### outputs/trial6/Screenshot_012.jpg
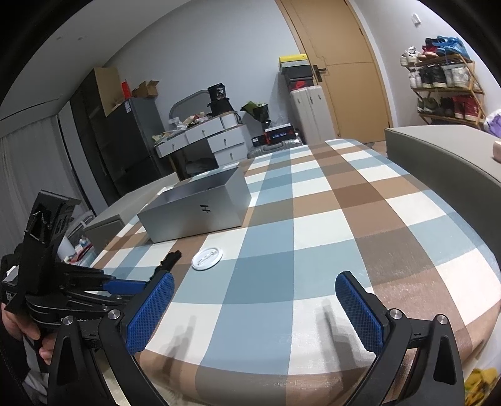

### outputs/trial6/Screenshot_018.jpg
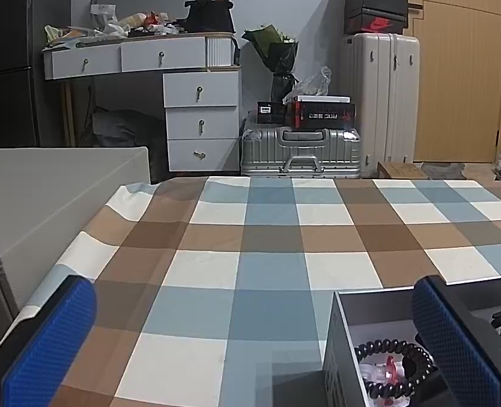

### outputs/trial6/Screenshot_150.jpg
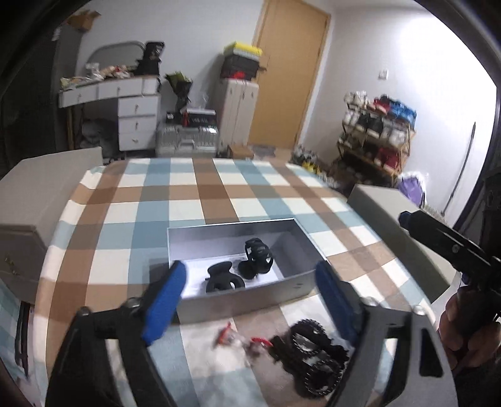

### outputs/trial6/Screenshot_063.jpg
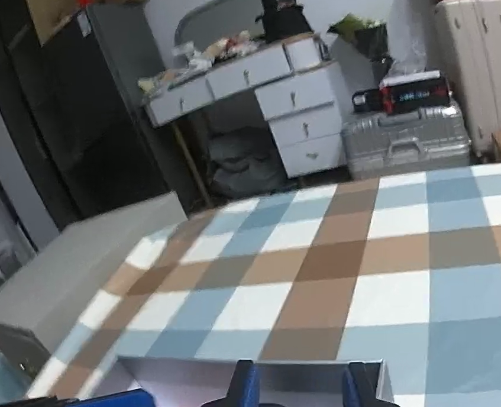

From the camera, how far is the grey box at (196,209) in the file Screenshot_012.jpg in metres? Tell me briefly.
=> Somewhere near 0.270 m.
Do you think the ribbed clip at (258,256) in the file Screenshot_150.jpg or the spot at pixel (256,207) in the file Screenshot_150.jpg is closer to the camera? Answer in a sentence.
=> I'd say the ribbed clip at (258,256) in the file Screenshot_150.jpg.
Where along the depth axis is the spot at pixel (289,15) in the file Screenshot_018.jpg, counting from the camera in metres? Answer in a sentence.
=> The depth is 1.840 m.
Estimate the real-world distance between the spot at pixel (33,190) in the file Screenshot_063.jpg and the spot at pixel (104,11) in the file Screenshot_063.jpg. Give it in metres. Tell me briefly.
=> ~1.557 m
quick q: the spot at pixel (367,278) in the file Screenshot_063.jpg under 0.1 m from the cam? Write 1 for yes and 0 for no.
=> 0
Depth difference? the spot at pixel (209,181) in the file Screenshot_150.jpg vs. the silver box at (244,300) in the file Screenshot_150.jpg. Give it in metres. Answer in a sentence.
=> The spot at pixel (209,181) in the file Screenshot_150.jpg sits 0.265 m further back.
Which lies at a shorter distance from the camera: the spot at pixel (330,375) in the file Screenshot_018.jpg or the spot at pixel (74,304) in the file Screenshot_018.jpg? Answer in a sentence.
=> The closer one is the spot at pixel (74,304) in the file Screenshot_018.jpg.
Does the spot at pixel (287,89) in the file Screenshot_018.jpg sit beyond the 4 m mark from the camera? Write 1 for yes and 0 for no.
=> 0
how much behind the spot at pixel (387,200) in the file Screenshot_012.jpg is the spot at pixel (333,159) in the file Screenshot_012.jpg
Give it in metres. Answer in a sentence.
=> I'd say 0.201 m.
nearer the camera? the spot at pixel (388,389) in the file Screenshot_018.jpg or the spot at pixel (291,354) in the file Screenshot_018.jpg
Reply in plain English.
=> Going with the spot at pixel (388,389) in the file Screenshot_018.jpg.
